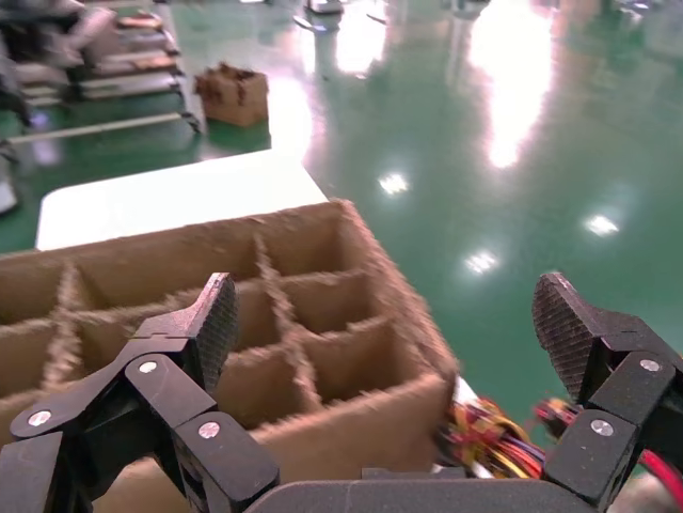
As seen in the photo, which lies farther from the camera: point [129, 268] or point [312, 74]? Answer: point [312, 74]
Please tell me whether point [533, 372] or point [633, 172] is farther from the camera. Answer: point [633, 172]
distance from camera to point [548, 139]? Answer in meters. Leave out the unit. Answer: 2.9
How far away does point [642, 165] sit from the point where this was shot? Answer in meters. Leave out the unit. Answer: 2.6
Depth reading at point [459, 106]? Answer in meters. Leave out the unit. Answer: 3.3
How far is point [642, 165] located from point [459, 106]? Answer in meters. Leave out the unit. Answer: 1.2
